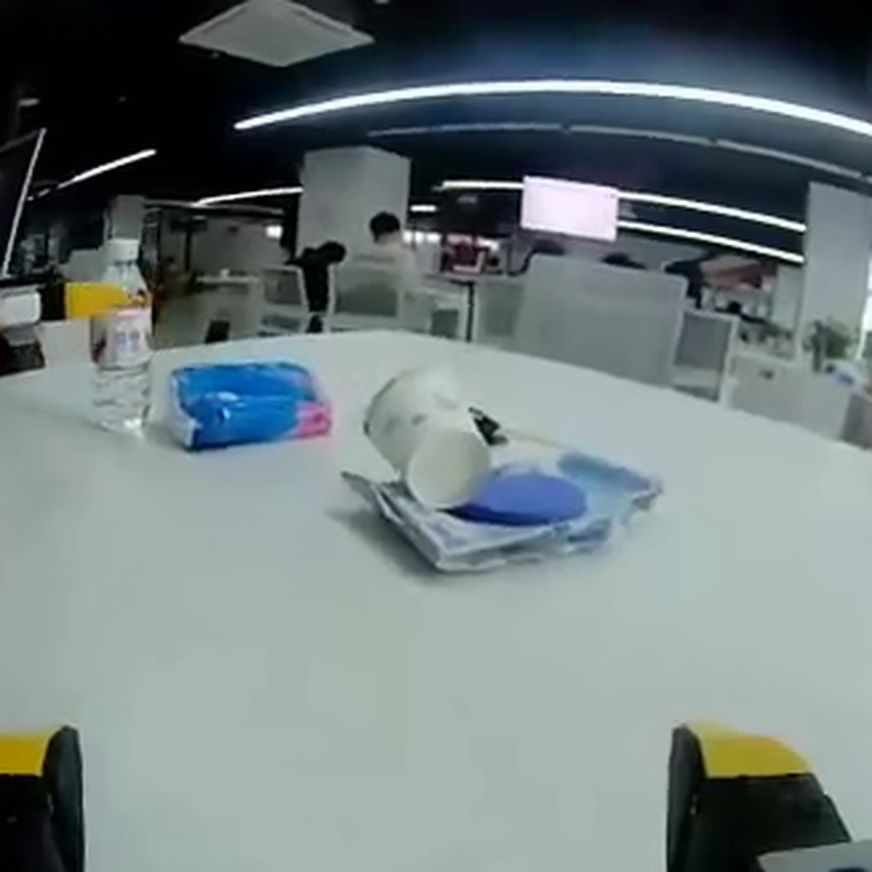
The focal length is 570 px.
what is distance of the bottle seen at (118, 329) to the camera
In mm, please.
456 mm
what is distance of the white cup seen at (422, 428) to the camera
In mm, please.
332 mm
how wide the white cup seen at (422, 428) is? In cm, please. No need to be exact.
6 cm
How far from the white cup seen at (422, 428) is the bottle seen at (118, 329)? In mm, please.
300 mm
